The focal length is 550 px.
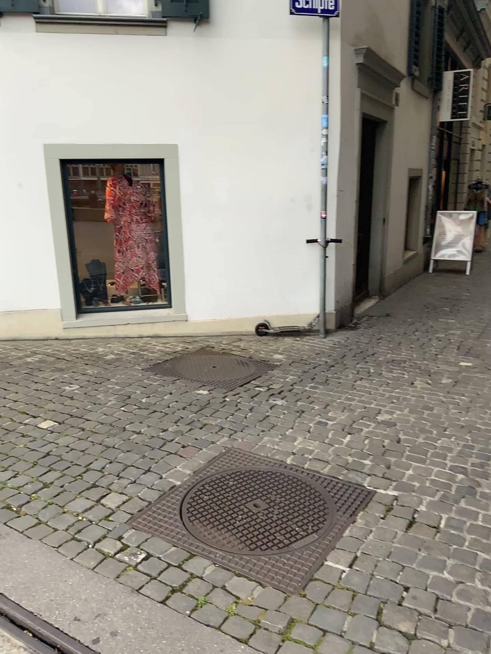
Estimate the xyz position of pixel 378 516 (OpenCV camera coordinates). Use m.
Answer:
(0.57, 0.83, 2.30)

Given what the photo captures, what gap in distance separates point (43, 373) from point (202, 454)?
186 cm

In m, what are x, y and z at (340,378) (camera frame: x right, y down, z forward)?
(0.73, 0.44, 4.16)

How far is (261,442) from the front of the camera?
3.02 meters

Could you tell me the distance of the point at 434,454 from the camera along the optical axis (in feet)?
9.53

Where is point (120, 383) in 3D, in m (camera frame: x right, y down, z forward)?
(-0.89, 0.46, 3.91)

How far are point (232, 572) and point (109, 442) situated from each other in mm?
1254

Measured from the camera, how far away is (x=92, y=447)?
2.91 m

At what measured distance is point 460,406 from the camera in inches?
143

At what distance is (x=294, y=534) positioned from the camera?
2.18 meters

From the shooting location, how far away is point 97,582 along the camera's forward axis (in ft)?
6.16

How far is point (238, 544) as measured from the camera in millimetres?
2123

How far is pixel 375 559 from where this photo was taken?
2.01 metres

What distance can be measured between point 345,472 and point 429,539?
599 millimetres

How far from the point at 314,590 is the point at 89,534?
3.01 feet

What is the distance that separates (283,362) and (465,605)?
9.58 feet

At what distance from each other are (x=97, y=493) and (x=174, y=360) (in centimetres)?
216

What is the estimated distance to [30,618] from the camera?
1733mm
